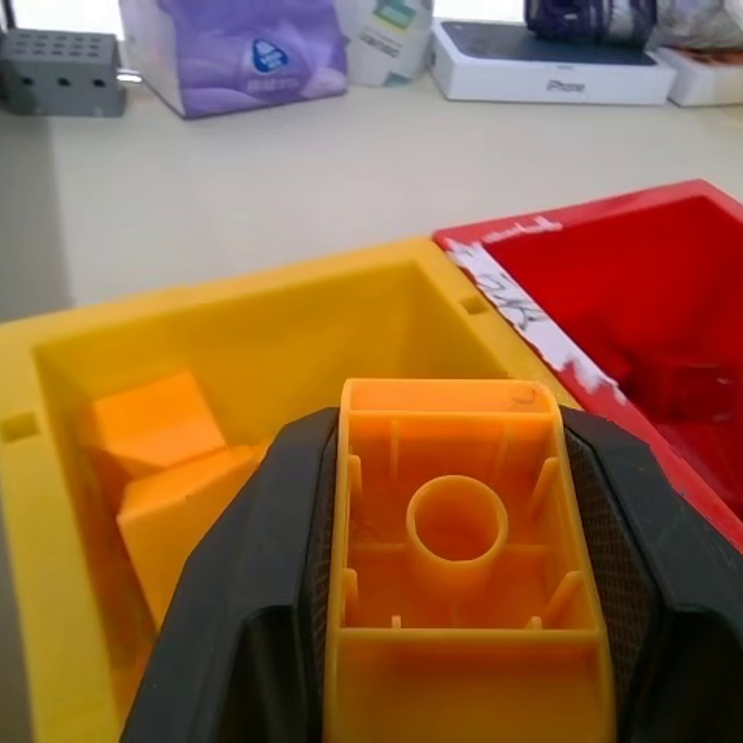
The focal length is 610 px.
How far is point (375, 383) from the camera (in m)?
0.102
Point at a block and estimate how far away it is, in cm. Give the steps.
Position in the image: (59, 73)
Edge pixels: (60, 115), (63, 33)
Size in pixels = √((63 - 60)² + (115 - 33)²) = 82 px
Actual size ≈ 4.8 cm
Depth = focal length · actual size / size in pixels = 610 · 4.8 / 82 = 35.7 cm
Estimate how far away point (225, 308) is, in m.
0.155
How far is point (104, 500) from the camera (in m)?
0.130
